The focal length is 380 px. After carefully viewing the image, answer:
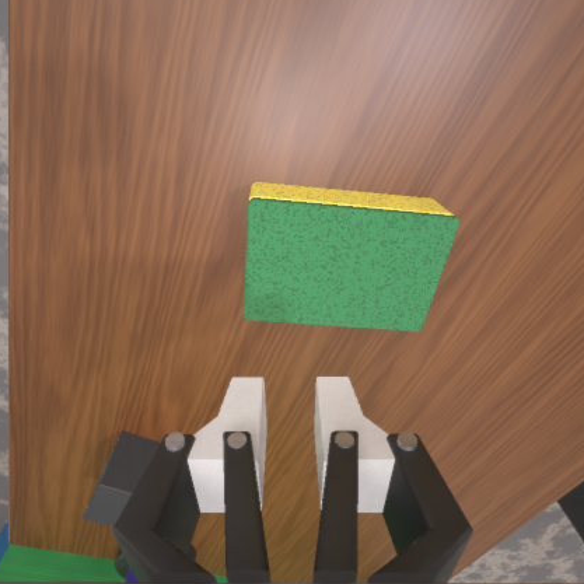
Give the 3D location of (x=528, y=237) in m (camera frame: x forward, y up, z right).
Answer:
(0.251, 0.033, 0.151)

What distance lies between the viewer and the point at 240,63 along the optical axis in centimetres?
20.1

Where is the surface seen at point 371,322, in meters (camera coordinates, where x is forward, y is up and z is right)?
(0.230, -0.020, 0.048)

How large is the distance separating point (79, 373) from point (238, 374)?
0.124 metres

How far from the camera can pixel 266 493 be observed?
372mm

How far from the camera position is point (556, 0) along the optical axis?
196 mm

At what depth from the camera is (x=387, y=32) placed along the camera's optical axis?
0.650ft

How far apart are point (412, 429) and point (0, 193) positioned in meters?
1.214

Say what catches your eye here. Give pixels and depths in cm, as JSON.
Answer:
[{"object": "block", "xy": [119, 478], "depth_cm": 28.4}, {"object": "sponge", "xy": [343, 256], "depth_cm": 20.9}]

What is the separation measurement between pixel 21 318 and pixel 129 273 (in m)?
0.089

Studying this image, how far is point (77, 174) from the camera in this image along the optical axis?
22.1 cm

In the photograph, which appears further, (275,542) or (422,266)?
(275,542)

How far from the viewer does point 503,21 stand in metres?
0.198

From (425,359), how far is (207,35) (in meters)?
0.248

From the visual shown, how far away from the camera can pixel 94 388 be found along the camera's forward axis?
0.970 ft

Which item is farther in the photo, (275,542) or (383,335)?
(275,542)

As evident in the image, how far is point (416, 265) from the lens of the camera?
21.3 centimetres
